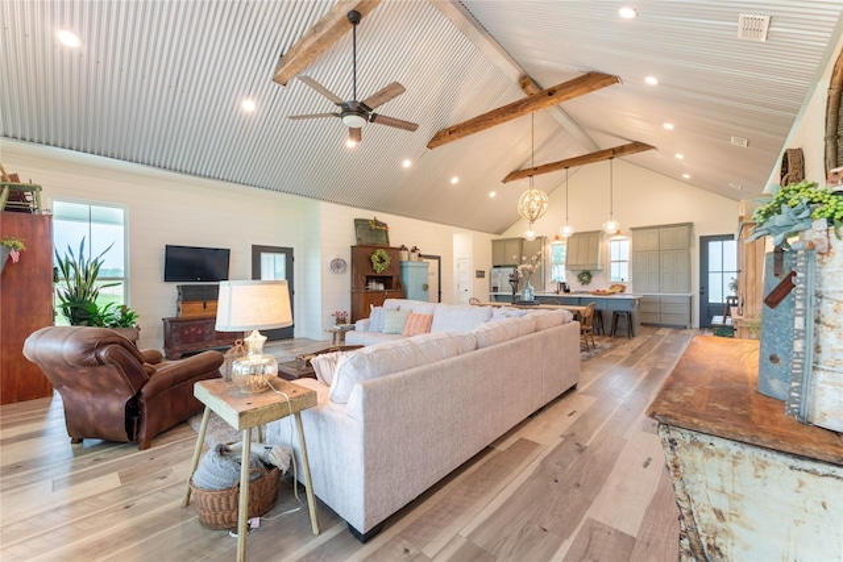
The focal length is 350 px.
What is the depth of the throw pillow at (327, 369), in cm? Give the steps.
Endpoints: (340, 351), (325, 385)
True size ≈ 23.6 cm
Apparent size = sqrt((340 - 325)^2 + (385 - 351)^2) = 37 px
Depth = focal length * true size / apparent size = 350 * 23.6 / 37 = 223.2 cm
